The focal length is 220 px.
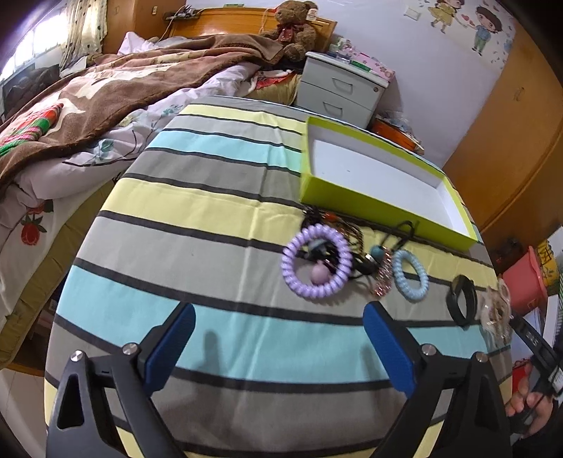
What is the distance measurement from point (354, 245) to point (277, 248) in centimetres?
7.5

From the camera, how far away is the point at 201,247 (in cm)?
15.8

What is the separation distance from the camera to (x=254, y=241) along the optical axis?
0.17 metres

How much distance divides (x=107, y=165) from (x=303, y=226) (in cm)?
40.5

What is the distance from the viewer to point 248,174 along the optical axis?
215 mm

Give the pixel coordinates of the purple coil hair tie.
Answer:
(316, 261)

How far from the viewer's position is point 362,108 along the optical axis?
0.82m

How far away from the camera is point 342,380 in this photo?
0.12 metres

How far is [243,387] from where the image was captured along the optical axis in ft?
0.36

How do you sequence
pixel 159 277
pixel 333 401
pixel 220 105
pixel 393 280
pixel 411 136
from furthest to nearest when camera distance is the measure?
pixel 411 136 → pixel 220 105 → pixel 393 280 → pixel 159 277 → pixel 333 401

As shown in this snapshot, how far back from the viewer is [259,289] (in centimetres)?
15.1

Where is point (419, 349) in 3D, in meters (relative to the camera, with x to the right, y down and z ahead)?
(0.059, 0.044, 0.067)

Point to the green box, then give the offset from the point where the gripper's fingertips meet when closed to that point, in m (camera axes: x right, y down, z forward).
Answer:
(383, 208), offset (0.104, -0.069, 0.064)

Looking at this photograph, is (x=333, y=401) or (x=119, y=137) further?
(x=119, y=137)

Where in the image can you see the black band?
(462,305)

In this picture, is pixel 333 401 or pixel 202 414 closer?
pixel 202 414

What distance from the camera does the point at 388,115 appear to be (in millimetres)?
1061

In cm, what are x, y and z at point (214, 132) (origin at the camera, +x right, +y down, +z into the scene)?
(-8.4, -14.4, 25.0)

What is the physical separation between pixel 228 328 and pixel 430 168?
39.2cm

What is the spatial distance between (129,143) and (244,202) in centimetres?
35.5
